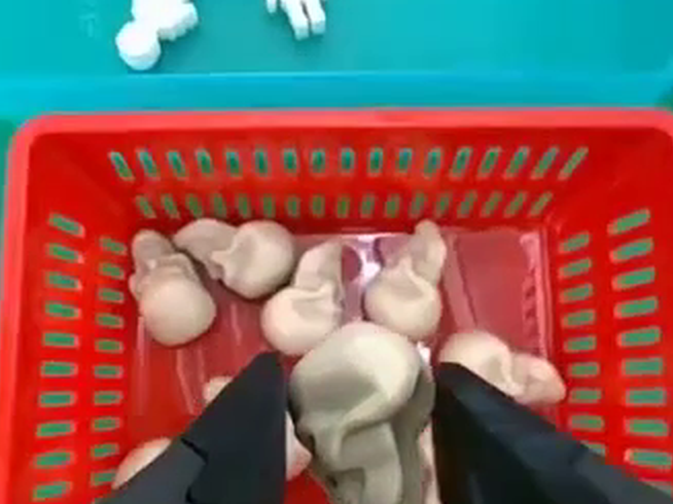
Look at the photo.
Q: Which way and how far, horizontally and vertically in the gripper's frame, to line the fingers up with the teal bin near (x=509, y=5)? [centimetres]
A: right: 5.6; up: 6.2
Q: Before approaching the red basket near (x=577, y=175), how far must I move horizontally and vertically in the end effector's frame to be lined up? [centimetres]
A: right: 5.9; up: 2.1
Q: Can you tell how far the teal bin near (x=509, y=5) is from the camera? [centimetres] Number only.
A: 21.2
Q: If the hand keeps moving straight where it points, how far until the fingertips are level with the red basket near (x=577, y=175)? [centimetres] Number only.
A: 7.0
